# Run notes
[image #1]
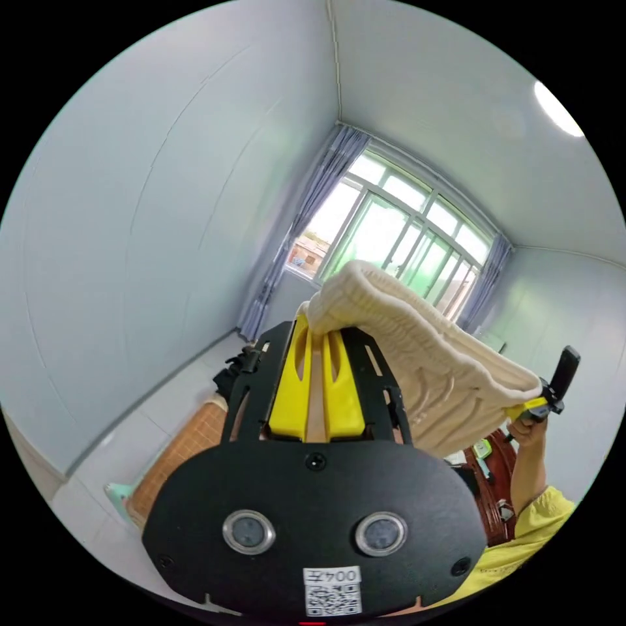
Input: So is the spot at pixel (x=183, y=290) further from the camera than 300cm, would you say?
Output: no
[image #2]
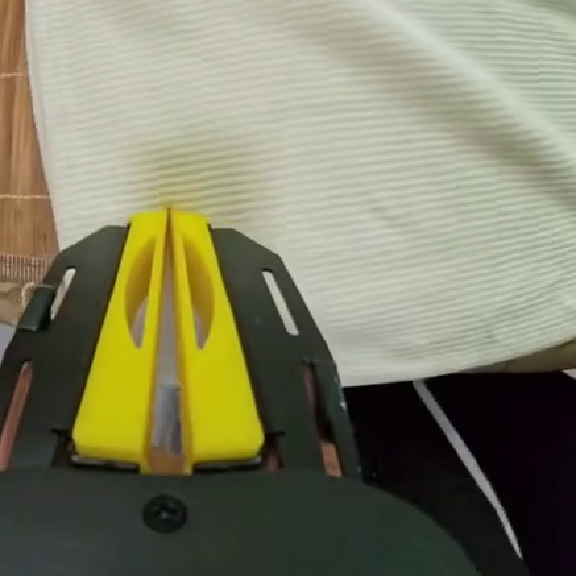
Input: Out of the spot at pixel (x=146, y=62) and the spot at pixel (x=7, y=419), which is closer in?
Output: spot at pixel (x=7, y=419)
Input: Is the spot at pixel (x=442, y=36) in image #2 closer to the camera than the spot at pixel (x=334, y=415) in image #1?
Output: no
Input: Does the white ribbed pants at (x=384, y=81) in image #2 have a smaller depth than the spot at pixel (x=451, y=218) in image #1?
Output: yes
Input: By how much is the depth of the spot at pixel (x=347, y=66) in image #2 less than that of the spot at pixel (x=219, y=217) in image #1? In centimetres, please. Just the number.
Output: 95
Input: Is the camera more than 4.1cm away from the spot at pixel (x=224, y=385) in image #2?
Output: yes
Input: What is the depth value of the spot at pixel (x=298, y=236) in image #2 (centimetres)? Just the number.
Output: 16
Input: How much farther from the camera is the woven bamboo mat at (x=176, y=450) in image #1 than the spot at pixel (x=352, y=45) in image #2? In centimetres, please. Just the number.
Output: 38
